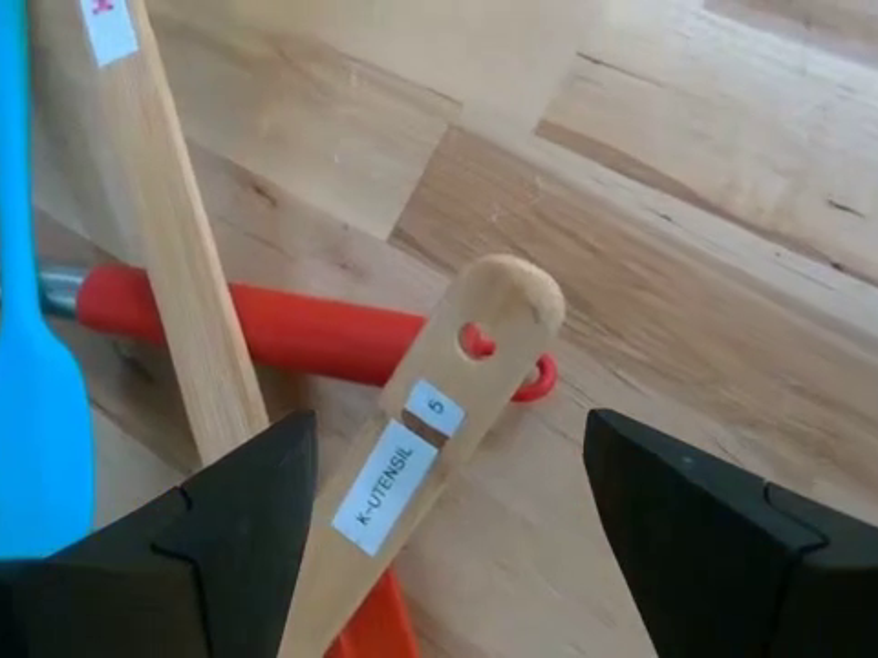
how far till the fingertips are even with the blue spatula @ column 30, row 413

Something like 1.5 inches.

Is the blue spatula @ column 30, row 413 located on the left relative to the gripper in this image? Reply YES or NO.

YES

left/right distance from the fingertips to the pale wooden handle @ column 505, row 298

It's 0.4 inches to the right.

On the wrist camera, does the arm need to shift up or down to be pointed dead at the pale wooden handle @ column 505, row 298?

Up, in the image.

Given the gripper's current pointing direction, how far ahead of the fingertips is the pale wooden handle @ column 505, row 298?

Approx. 0.8 inches.

